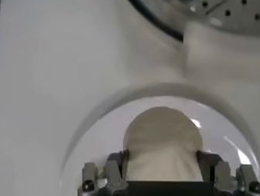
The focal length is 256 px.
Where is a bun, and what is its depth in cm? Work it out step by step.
Position in the image: (160, 143)
Edge pixels: (125, 143), (202, 144)
Apparent span = √((202 - 125)² + (144 - 143)²) = 77 px
Physical span ≈ 7.2 cm
Depth = focal length × physical span / apparent span = 256 × 7.2 / 77 = 23.9 cm
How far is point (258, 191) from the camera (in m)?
0.151
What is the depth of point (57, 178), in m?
0.387
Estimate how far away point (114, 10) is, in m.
0.425
